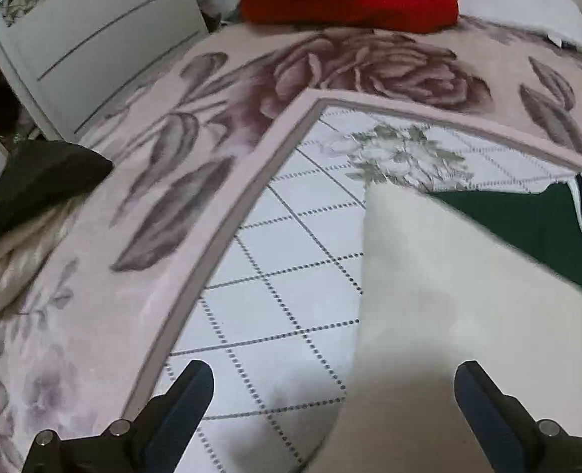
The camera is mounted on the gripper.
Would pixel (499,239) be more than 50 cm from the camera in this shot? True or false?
False
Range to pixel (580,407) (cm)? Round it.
13 cm
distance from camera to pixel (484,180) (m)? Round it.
0.29 m
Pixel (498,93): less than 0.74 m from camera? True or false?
True
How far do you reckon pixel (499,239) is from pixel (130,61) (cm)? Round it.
149 cm
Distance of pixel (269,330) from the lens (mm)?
253 mm
